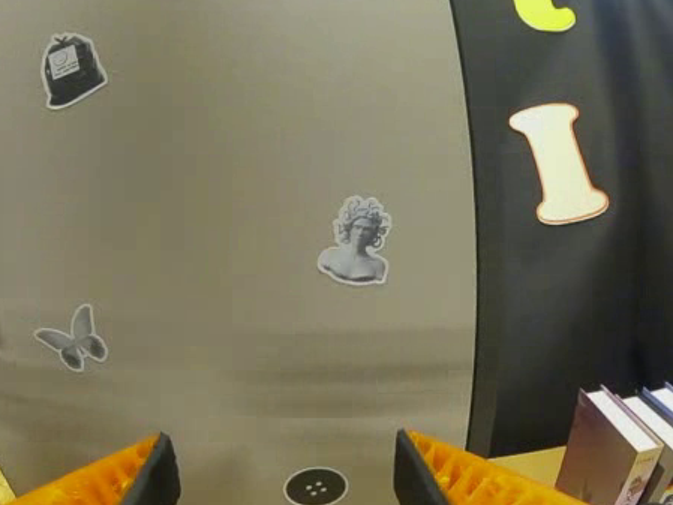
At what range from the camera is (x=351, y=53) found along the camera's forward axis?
247mm

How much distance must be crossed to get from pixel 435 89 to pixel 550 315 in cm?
75.2

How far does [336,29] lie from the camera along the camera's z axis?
0.800 feet

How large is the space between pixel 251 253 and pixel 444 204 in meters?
0.113

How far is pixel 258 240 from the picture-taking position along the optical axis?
259 millimetres

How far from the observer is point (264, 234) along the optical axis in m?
0.259

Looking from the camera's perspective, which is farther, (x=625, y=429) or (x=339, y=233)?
(x=625, y=429)

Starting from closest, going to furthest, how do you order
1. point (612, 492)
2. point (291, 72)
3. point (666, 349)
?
point (291, 72)
point (612, 492)
point (666, 349)

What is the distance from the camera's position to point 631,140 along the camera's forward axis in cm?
91.3

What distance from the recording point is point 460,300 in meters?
0.276

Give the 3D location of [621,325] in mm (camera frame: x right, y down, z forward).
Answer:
(595, 179, 865)

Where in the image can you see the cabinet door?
(204, 200)

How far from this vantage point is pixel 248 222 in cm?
25.7

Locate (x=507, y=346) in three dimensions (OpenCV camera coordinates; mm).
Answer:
(326, 204, 858)

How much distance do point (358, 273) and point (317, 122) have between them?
0.320 feet

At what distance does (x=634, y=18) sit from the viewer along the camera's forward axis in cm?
90.0

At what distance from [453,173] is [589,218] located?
777 millimetres

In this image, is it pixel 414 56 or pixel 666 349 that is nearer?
pixel 414 56
